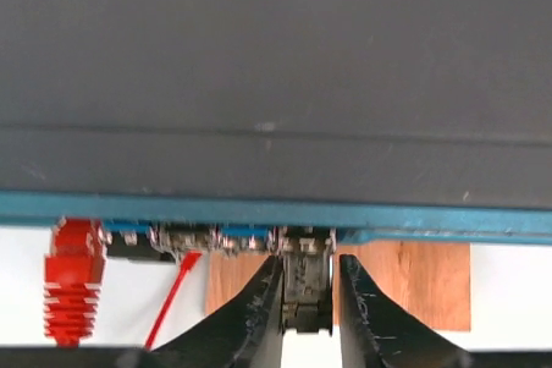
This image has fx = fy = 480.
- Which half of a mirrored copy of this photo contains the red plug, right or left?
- right
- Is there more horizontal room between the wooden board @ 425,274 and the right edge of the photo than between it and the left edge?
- no
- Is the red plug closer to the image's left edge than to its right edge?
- yes
